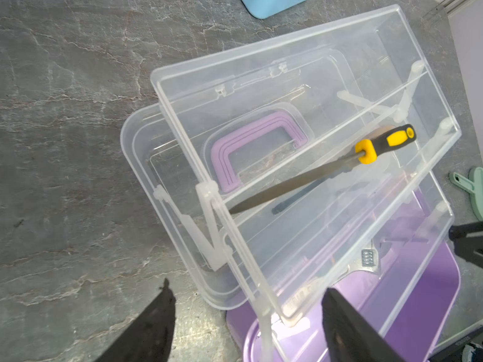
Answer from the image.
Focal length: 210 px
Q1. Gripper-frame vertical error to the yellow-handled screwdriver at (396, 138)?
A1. 4.3 centimeters up

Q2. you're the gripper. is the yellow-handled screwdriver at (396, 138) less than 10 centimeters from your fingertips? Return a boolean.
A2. False

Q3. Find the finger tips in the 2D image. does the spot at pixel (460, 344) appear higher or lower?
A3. Lower

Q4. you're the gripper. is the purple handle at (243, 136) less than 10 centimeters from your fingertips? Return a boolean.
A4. False

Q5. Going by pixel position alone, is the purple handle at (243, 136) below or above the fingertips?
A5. Above

